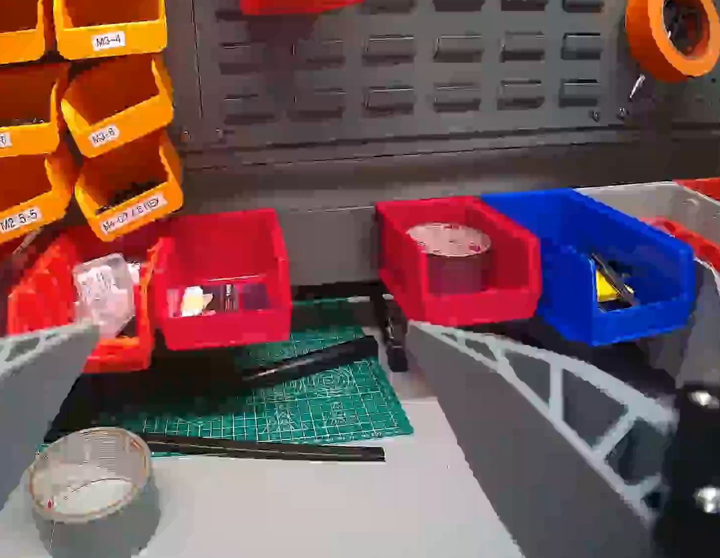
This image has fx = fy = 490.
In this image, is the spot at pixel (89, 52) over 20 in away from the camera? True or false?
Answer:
false
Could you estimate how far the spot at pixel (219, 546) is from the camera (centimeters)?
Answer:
approximately 32.5 cm
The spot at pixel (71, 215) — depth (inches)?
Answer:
approximately 17.0 in
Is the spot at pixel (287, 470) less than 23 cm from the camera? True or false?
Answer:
false
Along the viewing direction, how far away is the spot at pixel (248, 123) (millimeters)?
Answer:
approximately 461 mm
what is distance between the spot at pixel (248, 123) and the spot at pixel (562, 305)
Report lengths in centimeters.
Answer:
approximately 32.7 cm
